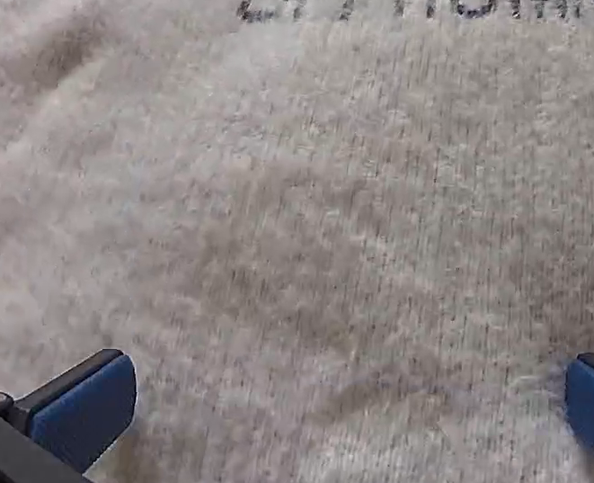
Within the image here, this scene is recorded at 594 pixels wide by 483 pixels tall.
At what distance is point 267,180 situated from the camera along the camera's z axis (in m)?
0.184

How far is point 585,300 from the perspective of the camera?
0.489 feet

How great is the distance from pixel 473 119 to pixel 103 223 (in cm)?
11.0

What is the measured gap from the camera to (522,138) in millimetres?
175

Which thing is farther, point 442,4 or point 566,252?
point 442,4

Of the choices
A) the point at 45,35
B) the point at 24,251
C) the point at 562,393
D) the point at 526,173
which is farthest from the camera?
the point at 45,35

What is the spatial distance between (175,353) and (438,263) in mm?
69

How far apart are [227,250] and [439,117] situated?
70 millimetres

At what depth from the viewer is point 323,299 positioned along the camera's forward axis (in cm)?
16.4

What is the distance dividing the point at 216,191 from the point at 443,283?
6.8 centimetres

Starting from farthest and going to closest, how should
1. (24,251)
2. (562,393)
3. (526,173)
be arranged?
(24,251), (526,173), (562,393)

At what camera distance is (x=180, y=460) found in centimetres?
15.1

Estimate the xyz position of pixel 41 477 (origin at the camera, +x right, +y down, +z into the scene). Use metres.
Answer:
(-0.031, 0.028, 0.073)

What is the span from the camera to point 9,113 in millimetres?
231

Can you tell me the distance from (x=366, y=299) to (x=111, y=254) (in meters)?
0.073

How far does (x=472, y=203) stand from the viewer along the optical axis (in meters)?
0.169

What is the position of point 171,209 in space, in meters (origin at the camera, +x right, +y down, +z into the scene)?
(-0.035, -0.009, 0.187)

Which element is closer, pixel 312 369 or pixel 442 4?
pixel 312 369

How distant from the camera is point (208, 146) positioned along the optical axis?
0.196m

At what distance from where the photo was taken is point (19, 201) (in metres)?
0.205

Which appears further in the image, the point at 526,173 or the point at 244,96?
the point at 244,96

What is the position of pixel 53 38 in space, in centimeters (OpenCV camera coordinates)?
(-9.8, -7.9, 24.6)

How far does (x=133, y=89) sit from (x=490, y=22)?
12.1 cm
